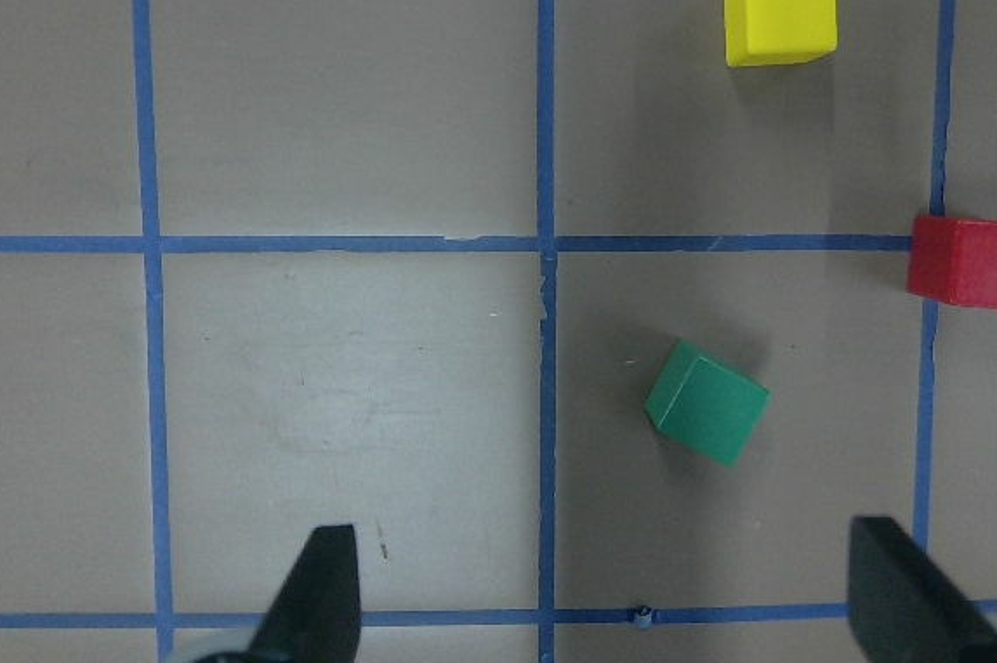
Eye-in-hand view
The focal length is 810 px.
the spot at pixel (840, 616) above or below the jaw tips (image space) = below
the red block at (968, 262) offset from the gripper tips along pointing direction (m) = 0.297
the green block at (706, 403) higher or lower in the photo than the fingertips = higher
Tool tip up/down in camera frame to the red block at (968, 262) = up
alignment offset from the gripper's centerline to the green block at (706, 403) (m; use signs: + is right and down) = [0.082, 0.062]
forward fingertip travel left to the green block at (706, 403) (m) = 0.289
